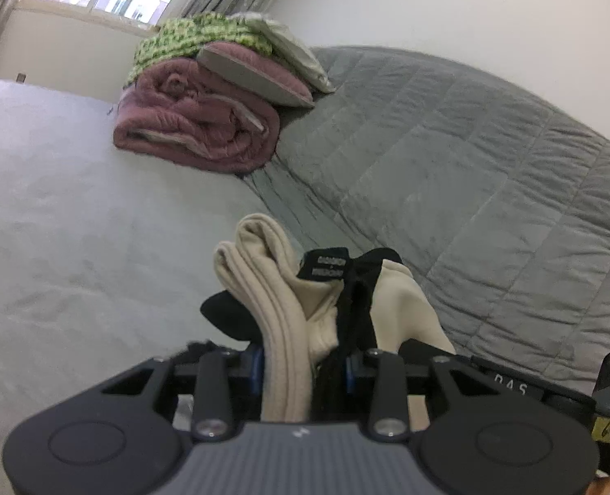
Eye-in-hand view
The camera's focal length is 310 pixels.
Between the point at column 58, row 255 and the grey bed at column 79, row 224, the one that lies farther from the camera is the grey bed at column 79, row 224.
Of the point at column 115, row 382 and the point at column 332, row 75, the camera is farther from the point at column 332, row 75.
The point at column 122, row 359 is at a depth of 25 cm.
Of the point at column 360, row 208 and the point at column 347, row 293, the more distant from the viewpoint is the point at column 360, row 208.
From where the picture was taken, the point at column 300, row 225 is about 77 cm away.
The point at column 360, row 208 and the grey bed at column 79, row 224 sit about 58 cm from each other.
